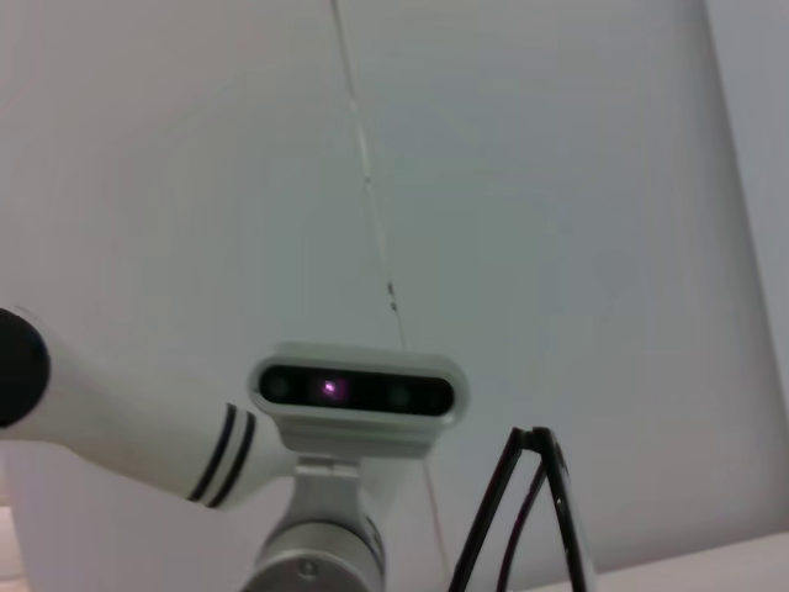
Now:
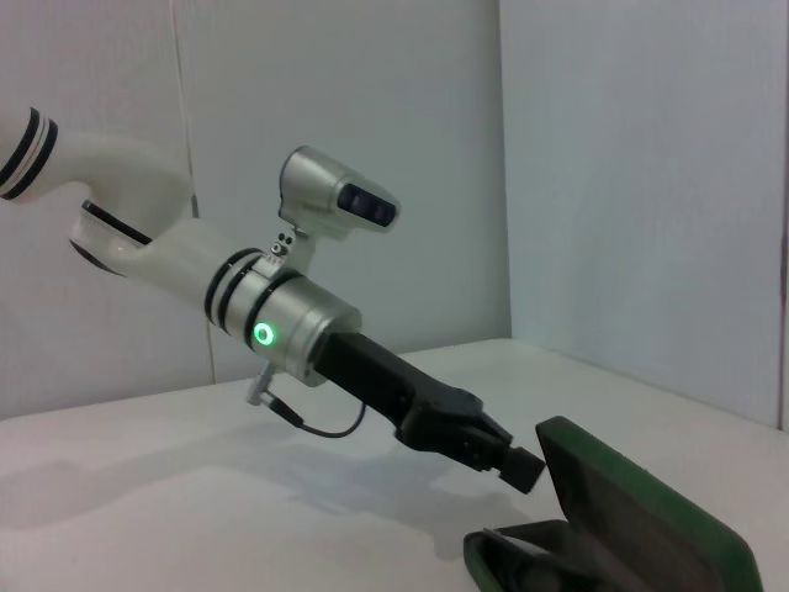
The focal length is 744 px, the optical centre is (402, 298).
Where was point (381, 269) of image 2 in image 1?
[638, 457]
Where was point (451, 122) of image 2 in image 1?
[706, 279]
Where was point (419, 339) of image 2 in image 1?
[696, 536]
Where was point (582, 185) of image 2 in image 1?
out of view
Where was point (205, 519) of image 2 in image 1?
out of view
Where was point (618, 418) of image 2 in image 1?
out of view
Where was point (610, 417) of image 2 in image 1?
out of view
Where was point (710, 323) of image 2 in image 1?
out of view
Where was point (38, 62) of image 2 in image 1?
[269, 292]
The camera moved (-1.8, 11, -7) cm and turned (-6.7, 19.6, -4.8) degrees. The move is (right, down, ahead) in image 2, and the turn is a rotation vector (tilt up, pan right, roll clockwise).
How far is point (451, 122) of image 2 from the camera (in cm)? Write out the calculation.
Match in image 1: (706, 279)
Lens distortion: small
Without the rotation = (706, 279) rotated by (6.7, -19.6, 4.8) degrees = (441, 209)
Parallax in y = 209 - 122 = 87 px
Pixels from centre = 209 - 298 = -89 px
Depth = (focal length × move down - pixels from centre × move ahead) / parallax = (744 × 11 - (-89) × (-7)) / 87 = (8184 - 623) / 87 = 7561 / 87 = 86.9 cm
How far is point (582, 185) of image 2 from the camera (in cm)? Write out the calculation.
Match in image 1: out of view, so can't triangulate
Depth by eye ≈ 78.9 cm
